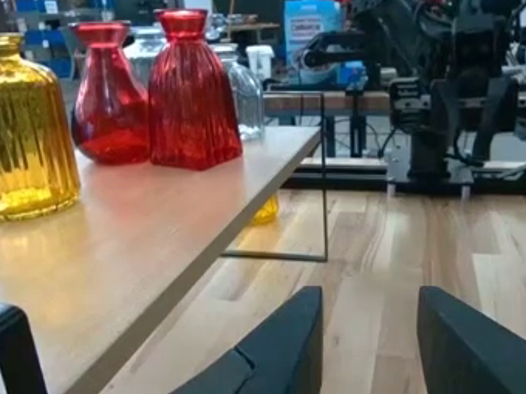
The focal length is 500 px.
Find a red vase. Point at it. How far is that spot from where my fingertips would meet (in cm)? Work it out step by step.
Where the fingertips would meet: pixel (377, 309), depth: about 11.0 cm
Red vase: pixel (195, 142), depth: about 36.2 cm
Ahead = object depth - fingertip depth = 36.2 - 11.0 = 25.2 cm
Right of the fingertips: about -10.8 cm
Down from the fingertips: about -7.6 cm
Total distance = sqrt(ahead^2 + right^2 + down^2) = sqrt(25.2^2 + (-10.8)^2 + (-7.6)^2) = 28.5 cm
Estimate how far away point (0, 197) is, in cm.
26.3
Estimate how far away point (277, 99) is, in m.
1.88
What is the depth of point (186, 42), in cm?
35.2
